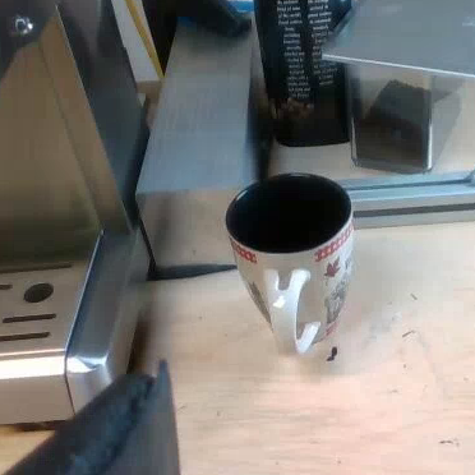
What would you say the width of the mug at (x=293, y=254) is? To fit around the mug at (x=293, y=254), the fingers should spread 7.5 cm.
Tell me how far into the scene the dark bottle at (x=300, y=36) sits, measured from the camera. From the lens, the dark bottle at (x=300, y=36) is about 64.1 cm away.
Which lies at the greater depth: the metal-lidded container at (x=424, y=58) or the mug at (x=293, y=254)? Of the metal-lidded container at (x=424, y=58) and the mug at (x=293, y=254), the one farther from the camera is the metal-lidded container.
